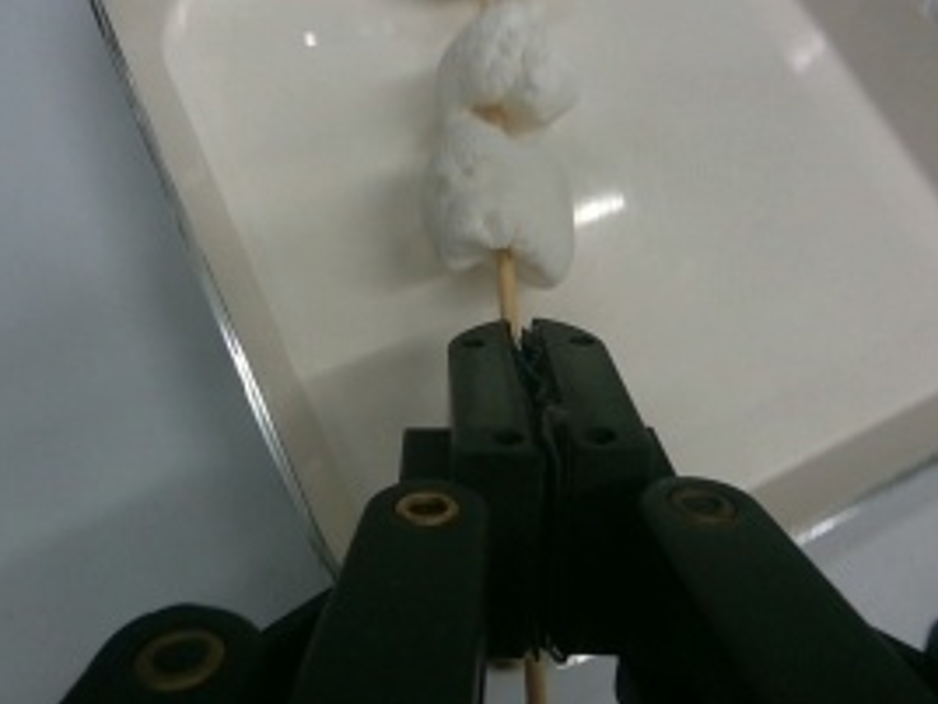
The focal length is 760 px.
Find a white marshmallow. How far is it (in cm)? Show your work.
Pixel: (495, 194)
Edge pixels: (424, 184), (572, 212)
Span in the image = √((572 − 424)² + (212 − 184)²) = 151 px
Physical span ≈ 2.2 cm
Distance from the camera = focal length × physical span / span in the image = 760 × 2.2 / 151 = 11.1 cm
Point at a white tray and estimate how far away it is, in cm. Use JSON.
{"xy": [838, 285], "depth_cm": 14.7}
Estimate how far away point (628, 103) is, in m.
0.156
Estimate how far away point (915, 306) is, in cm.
14.7
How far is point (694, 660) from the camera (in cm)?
6.1
